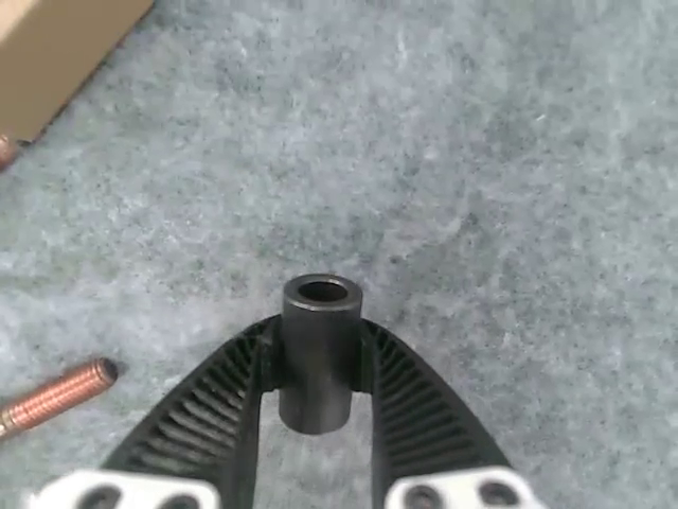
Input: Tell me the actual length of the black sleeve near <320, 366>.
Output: approximately 4.0cm
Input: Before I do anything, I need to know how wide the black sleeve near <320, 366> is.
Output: approximately 1.9cm
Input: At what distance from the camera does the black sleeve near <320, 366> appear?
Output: approximately 11.4cm
